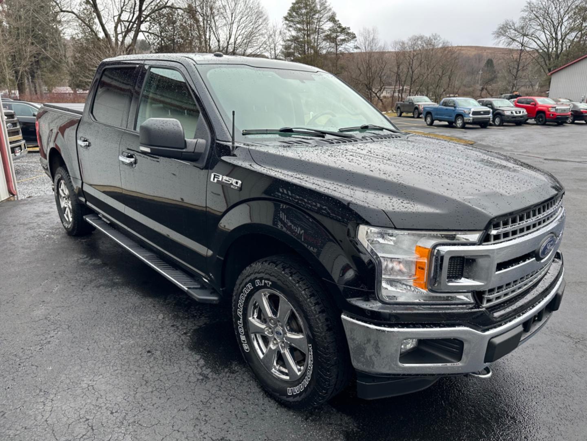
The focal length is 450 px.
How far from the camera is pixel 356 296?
201 cm

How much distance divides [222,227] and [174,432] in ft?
3.70

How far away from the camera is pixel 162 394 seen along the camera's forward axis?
8.67 feet

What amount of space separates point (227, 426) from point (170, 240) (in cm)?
143

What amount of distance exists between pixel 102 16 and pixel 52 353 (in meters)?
36.4

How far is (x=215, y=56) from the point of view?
3408 mm

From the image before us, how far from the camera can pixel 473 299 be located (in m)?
1.98

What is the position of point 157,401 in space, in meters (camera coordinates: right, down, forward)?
(-0.77, 1.03, 2.58)

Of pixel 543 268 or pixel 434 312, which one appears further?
pixel 543 268

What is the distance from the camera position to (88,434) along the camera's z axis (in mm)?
2311

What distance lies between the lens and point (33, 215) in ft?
21.8

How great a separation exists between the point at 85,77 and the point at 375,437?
150 ft

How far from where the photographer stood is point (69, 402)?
256cm

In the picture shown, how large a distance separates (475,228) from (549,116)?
30.1m

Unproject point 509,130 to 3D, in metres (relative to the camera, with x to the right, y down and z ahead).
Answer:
(11.61, -4.81, 24.36)

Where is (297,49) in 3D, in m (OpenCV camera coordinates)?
(0.51, -20.43, 54.12)

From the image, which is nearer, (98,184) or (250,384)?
(250,384)

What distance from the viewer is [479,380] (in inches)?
112

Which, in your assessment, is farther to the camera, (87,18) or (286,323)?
(87,18)

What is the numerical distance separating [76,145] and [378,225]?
3.86 m

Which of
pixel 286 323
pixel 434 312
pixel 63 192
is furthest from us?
pixel 63 192

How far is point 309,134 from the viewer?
301 cm

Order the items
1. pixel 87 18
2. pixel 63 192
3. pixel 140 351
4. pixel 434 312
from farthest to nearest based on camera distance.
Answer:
pixel 87 18
pixel 63 192
pixel 140 351
pixel 434 312
